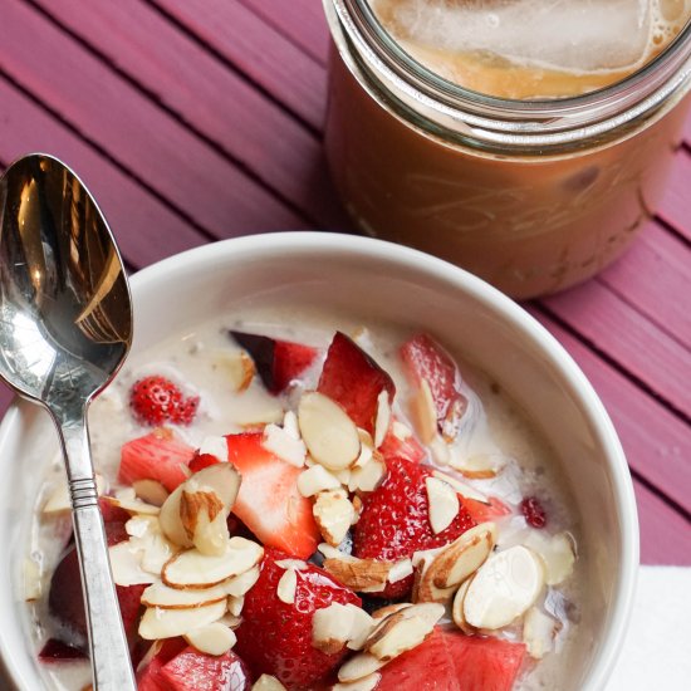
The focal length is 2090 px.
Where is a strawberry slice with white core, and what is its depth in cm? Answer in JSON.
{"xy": [272, 498], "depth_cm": 40.4}
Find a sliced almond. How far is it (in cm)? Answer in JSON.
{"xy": [211, 564], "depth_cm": 39.5}
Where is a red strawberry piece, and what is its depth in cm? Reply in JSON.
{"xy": [401, 520], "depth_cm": 40.5}
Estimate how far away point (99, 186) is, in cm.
46.6
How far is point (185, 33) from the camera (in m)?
0.475
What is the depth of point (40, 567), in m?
0.410
